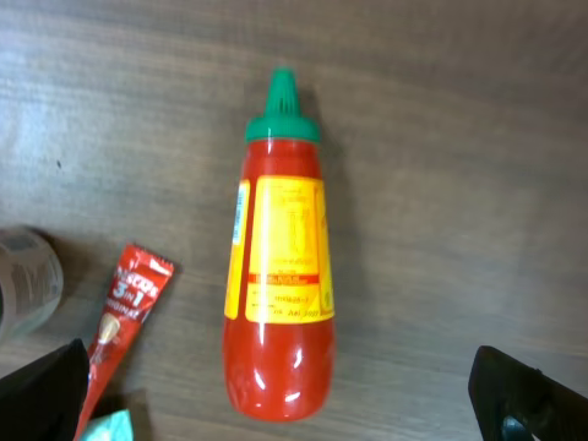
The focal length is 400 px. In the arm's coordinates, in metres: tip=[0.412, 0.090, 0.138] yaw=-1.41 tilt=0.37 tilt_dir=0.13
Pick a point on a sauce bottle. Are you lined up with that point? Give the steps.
Sauce bottle: at (282, 288)
Where the gripper would land: (277, 277)
Error right in the image ≈ 0.003 m
Error up in the image ≈ -0.006 m
Image right, in the arm's axes = (cos(yaw), sin(yaw)) = (cos(-1.41), sin(-1.41)) = (0.160, -0.987)
Image up, in the arm's axes = (-sin(yaw), cos(yaw)) = (0.987, 0.160)
Move = error right × image right + error up × image up = 0.003 × (0.160, -0.987) + (-0.006) × (0.987, 0.160) = (-0.005, -0.004) m
New position = tip + move = (0.412, 0.090) + (-0.005, -0.004) = (0.407, 0.086) m
Distance to move = √((-0.005)² + (-0.004)²) = 0.006 m
Lined up (within 0.02 m)? 0.006 < 0.02, so yes
